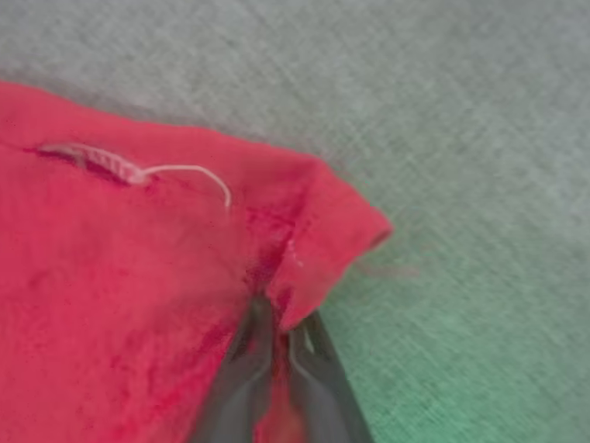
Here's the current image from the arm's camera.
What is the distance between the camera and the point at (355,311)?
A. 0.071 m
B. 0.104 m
B.

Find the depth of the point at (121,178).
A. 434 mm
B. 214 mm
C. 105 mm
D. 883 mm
C.

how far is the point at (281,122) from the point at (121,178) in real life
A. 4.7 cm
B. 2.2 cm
A.

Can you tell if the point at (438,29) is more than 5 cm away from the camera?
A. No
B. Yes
B.

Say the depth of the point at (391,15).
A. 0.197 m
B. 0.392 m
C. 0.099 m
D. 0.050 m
C.

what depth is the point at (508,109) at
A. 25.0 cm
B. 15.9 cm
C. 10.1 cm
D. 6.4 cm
C.

